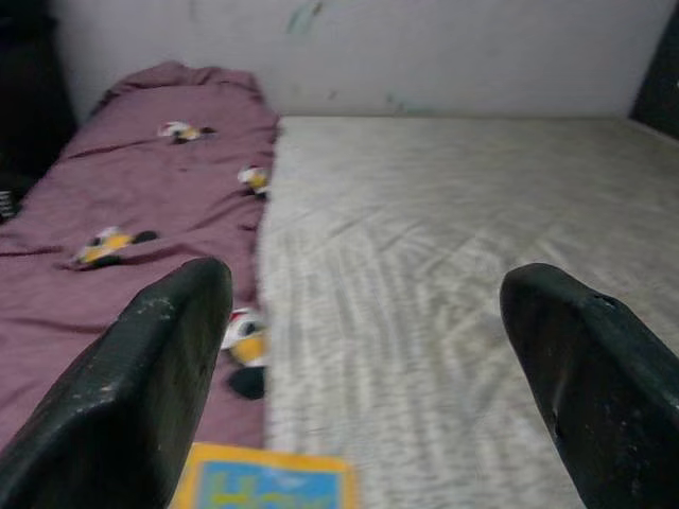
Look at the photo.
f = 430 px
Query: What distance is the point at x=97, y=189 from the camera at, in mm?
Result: 833 mm
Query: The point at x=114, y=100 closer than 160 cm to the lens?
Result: yep
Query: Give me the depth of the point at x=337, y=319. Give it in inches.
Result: 23.5 in
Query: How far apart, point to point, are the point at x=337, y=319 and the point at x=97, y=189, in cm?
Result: 56.5 cm
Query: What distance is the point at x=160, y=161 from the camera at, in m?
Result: 0.918 m
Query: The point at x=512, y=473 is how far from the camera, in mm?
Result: 426 mm
